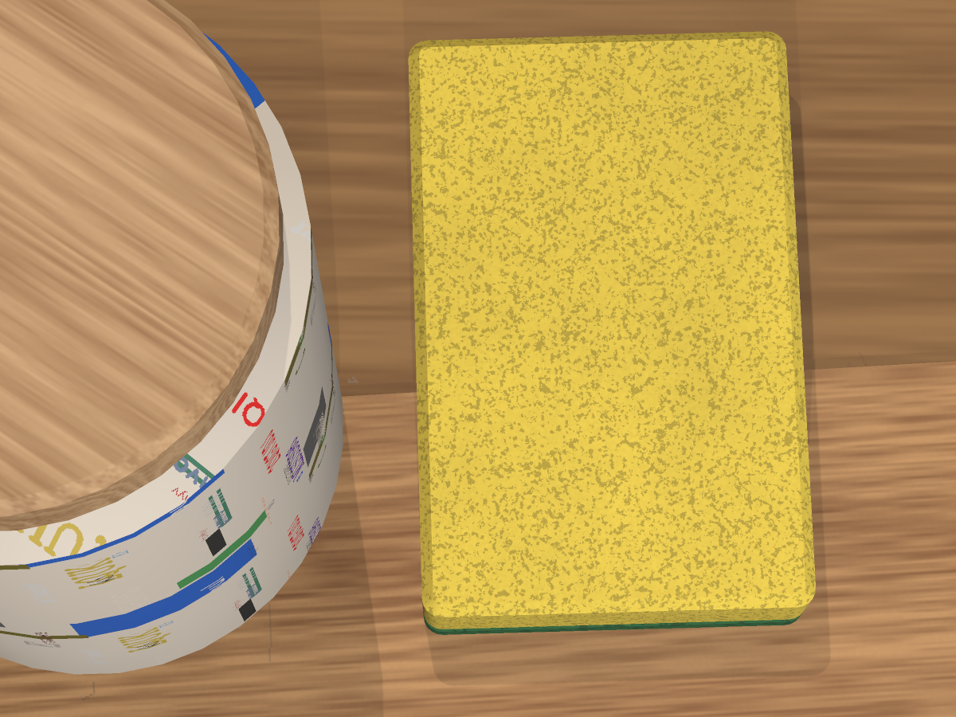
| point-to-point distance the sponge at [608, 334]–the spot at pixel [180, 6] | 11.0 cm |
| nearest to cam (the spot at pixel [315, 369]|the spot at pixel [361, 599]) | The spot at pixel [315, 369] |
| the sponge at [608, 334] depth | 54.5 cm |
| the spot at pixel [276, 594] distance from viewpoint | 55.8 cm |
